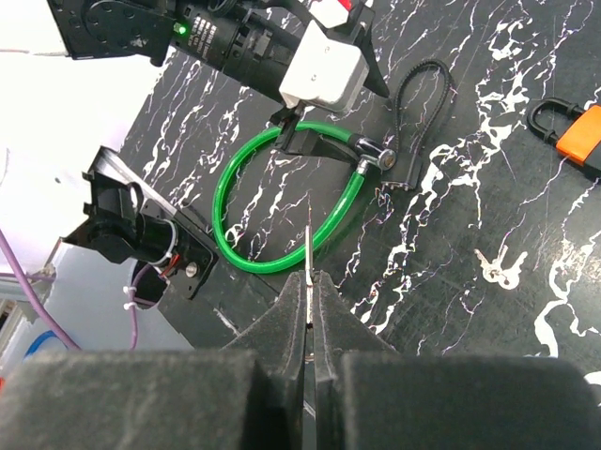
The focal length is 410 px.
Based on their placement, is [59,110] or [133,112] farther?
[133,112]

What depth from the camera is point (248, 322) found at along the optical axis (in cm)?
46.8

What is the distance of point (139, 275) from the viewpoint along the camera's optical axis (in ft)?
1.984

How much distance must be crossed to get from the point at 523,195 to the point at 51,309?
30.65 inches

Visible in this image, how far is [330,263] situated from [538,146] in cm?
21.9

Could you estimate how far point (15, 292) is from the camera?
75.9 cm

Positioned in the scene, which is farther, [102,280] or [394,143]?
[102,280]

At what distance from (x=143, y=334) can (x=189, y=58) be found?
17.94 inches

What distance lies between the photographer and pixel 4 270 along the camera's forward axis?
75.7cm

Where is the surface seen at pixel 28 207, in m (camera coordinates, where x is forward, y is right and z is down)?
(0.419, -0.274, -0.017)

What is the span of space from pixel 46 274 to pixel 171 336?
1.296 ft

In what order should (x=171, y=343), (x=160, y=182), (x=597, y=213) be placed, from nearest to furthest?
1. (x=597, y=213)
2. (x=171, y=343)
3. (x=160, y=182)

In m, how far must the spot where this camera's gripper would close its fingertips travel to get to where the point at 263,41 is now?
0.242

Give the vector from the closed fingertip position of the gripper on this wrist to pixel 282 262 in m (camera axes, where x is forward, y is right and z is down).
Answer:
(0.293, -0.017, 0.021)

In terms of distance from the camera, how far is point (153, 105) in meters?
0.728

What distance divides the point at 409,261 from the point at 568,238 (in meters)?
0.128

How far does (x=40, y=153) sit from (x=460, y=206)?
27.87 inches

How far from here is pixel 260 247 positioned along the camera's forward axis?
485 millimetres

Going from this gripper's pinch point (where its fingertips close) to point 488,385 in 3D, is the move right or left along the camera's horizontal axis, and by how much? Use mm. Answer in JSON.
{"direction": "right", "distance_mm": 17}

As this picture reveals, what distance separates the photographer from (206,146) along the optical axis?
0.603 meters

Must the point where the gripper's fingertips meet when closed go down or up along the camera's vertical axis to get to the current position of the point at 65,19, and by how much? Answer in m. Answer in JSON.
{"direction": "up", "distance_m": 0.156}

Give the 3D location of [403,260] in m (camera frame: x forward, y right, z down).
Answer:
(0.376, 0.096, 0.033)

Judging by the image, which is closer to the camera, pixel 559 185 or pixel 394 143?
pixel 559 185

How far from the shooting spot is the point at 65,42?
28.6 cm

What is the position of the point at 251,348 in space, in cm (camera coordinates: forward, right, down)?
(7.8, -0.9, 2.4)

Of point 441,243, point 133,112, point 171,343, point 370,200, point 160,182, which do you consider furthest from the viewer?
point 133,112

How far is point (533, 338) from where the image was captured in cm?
29.7
